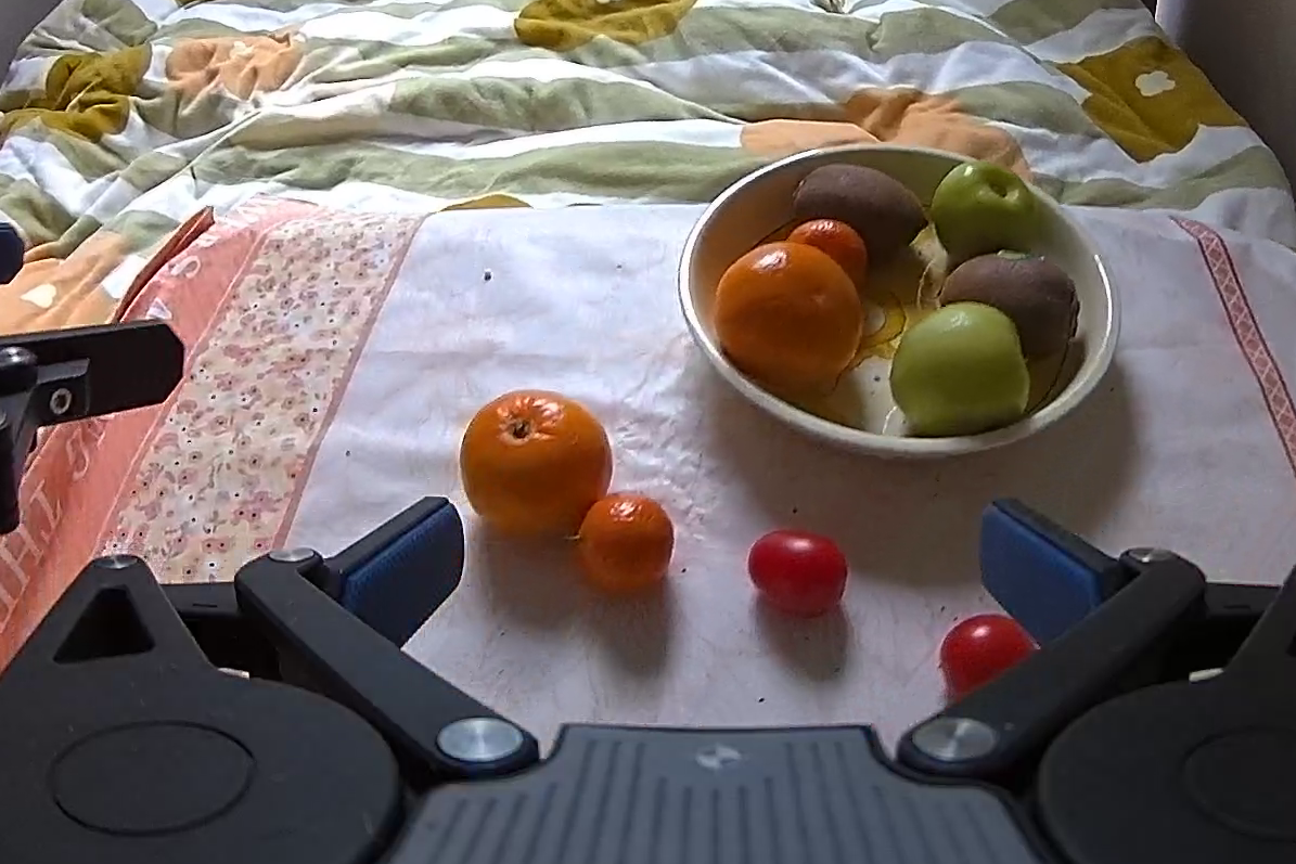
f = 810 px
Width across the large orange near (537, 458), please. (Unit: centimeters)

around 5.7 cm

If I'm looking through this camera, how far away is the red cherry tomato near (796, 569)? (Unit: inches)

around 10.5 in

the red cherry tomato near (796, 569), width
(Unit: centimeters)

around 3.5 cm

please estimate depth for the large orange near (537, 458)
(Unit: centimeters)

around 28.6 cm

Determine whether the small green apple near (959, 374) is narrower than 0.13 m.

yes

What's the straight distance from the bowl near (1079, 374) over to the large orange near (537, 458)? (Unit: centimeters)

around 22.1 cm

